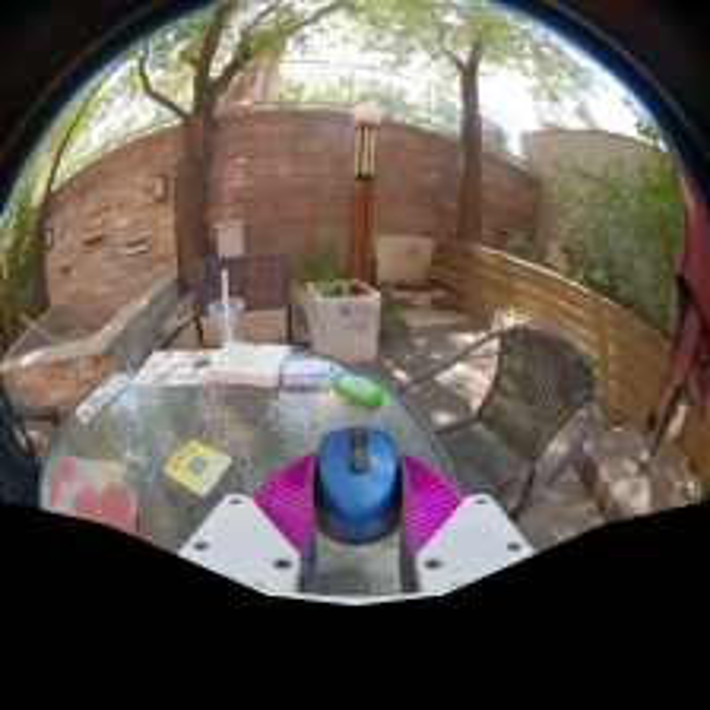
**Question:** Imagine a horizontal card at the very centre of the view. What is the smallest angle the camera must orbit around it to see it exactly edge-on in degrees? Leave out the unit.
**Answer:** 30

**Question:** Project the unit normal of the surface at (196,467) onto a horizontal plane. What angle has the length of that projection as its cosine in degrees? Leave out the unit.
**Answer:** 90

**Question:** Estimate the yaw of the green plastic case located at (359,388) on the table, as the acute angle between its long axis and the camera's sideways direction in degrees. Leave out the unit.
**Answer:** 16

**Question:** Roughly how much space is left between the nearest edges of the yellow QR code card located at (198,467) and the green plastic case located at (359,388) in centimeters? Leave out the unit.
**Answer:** 23.3

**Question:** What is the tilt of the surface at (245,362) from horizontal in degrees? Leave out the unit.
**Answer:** 2

